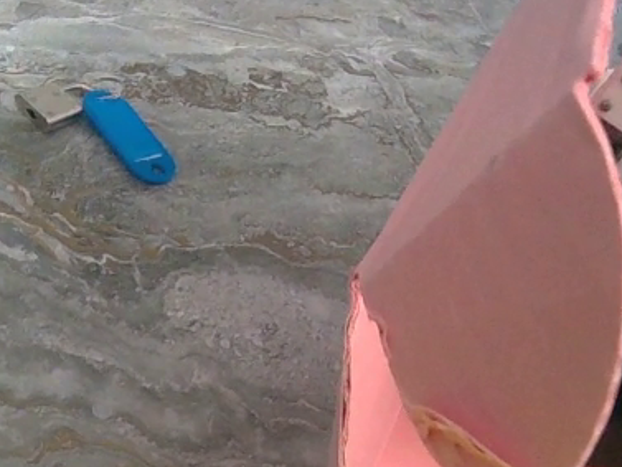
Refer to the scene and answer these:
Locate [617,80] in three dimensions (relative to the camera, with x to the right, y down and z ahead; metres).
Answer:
(0.077, -0.039, 0.164)

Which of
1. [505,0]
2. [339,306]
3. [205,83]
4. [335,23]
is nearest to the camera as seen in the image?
[339,306]

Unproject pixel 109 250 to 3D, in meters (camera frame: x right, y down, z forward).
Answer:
(-0.072, 0.006, 0.235)

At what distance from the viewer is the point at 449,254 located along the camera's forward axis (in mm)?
73

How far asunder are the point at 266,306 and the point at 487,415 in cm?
18.3

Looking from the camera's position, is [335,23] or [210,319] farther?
[335,23]

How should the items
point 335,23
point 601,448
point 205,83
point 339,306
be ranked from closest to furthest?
1. point 601,448
2. point 339,306
3. point 205,83
4. point 335,23

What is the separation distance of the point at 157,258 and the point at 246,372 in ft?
0.179

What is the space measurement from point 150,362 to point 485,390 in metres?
0.161

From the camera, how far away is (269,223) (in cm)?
28.3

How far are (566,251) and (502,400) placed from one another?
2.0 centimetres

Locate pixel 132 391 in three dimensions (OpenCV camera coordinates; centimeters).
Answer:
(-5.7, 5.1, 20.5)

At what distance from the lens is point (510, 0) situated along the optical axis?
0.632 meters

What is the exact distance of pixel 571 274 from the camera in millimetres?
60

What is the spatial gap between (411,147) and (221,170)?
0.133 meters

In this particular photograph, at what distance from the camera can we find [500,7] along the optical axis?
1.979 ft

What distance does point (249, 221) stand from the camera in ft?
0.911

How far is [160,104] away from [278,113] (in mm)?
64

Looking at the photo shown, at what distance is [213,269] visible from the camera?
0.827 feet

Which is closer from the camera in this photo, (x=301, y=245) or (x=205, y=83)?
(x=301, y=245)

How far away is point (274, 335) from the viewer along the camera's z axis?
0.245 metres

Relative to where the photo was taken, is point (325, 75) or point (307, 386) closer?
point (307, 386)

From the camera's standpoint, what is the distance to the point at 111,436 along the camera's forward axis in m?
0.192
